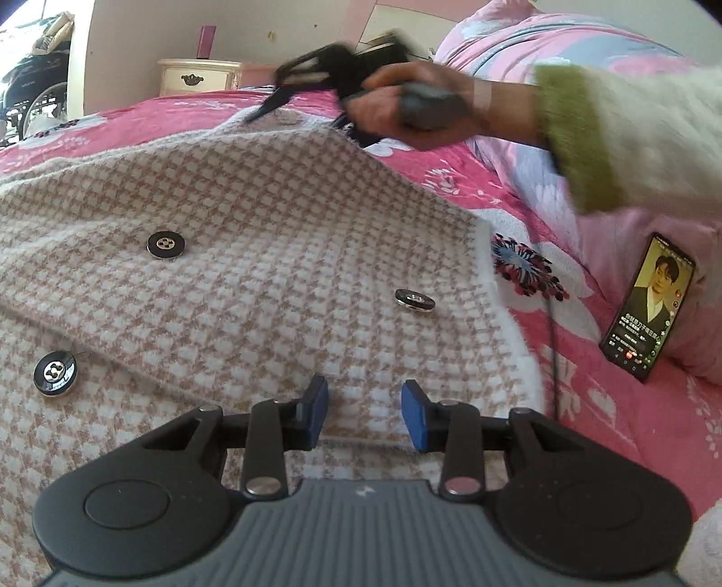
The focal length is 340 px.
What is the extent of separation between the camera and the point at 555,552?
37mm

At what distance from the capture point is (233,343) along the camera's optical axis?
15.3 cm

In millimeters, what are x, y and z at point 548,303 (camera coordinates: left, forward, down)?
(-200, 325, 0)

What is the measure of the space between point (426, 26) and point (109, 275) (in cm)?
132.7

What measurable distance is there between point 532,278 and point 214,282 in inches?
12.68

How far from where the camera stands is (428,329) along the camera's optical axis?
0.699 ft

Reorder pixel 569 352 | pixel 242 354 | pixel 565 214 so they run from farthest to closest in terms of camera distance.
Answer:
pixel 565 214
pixel 569 352
pixel 242 354

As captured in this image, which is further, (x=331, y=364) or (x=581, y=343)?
(x=581, y=343)

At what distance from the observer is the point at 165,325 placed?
0.144m

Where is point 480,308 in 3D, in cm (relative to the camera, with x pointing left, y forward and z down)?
(-8.7, 24.1, 0.3)

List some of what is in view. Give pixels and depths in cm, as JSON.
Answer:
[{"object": "houndstooth coat", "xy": [252, 253], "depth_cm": 21.3}, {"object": "pink quilt", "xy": [563, 49], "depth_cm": 38.8}, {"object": "pink floral bedspread", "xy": [563, 370], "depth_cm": 25.4}]

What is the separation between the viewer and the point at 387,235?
11.07 inches

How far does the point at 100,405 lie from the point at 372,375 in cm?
13.7

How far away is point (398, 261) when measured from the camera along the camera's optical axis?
266 millimetres

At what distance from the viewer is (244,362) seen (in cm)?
14.8

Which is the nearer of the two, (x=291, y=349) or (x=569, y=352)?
(x=291, y=349)

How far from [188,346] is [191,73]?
1445 mm

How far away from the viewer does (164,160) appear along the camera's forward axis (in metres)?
0.205
